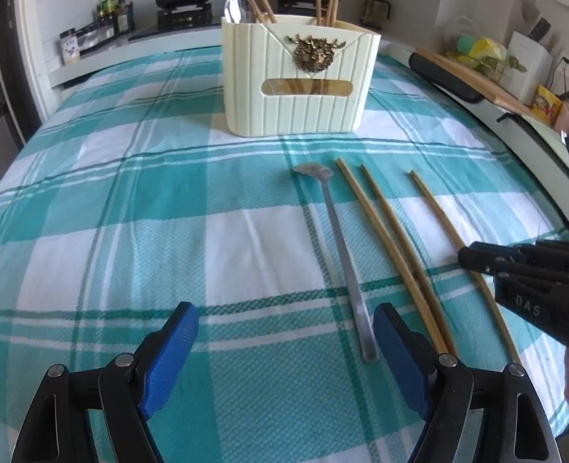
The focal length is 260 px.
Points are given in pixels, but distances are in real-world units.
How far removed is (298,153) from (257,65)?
0.096 meters

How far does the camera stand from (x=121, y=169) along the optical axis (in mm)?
227

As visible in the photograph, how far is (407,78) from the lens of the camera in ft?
1.663

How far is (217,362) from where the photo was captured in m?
0.130

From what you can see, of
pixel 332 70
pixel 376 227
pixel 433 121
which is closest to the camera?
pixel 376 227

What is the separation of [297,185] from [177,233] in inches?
4.21

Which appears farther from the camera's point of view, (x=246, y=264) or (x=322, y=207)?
(x=322, y=207)

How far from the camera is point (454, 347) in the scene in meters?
0.136

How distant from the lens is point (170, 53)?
51.9cm

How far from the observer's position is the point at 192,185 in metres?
0.217

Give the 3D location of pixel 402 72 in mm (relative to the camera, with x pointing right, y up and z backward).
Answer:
(301, 409, -541)

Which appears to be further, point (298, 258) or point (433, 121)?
point (433, 121)

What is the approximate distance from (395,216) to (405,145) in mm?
140

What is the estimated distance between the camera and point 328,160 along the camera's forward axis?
251 millimetres

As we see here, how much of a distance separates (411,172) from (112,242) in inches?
11.25

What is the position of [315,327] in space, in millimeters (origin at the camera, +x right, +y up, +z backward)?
(18, -56, -147)

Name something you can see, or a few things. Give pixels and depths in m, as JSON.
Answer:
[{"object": "table", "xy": [72, 230], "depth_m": 0.176}, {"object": "single chopstick", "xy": [437, 211], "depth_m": 0.218}, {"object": "metal spoon", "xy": [348, 266], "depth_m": 0.172}, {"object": "cream utensil holder", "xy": [299, 79], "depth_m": 0.227}]

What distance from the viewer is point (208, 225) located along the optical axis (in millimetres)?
191
